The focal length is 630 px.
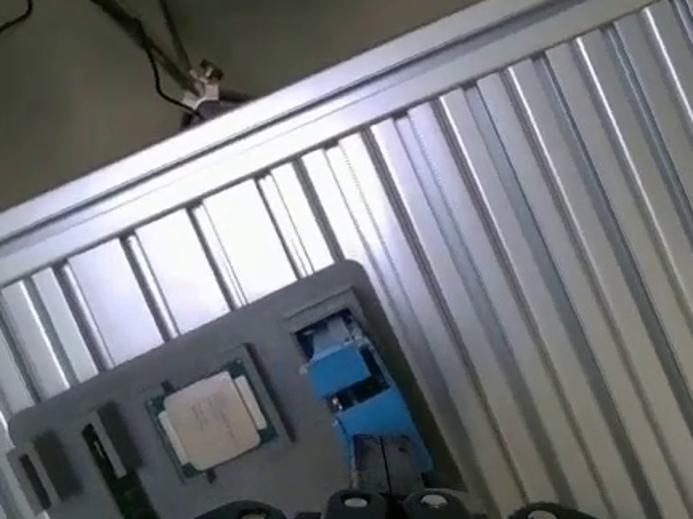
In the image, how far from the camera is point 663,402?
13.43 inches

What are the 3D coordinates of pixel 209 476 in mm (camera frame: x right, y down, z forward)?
(-73, 115, 332)

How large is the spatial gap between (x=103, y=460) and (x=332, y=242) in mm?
159

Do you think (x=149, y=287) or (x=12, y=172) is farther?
(x=12, y=172)

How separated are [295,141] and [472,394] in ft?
0.54

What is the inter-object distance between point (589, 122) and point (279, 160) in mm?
167

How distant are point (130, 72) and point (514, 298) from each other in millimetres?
1017

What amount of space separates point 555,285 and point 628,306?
40 mm

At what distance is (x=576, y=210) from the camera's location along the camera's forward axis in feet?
1.11

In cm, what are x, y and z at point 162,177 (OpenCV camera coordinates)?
(-9.9, -4.4, 33.7)

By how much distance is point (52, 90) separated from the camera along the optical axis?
115.1 cm

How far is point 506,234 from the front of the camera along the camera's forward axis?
13.32 inches

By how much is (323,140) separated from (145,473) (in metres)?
0.20

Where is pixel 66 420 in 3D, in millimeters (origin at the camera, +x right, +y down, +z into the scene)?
(-148, 85, 329)

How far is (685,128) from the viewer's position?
34.2cm

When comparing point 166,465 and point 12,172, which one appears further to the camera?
point 12,172

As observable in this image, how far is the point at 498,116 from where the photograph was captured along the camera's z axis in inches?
13.33

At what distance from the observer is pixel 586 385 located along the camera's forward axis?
0.34 meters

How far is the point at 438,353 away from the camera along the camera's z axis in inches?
13.30

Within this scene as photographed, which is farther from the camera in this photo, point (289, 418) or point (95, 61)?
point (95, 61)

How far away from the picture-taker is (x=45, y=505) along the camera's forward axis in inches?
12.13
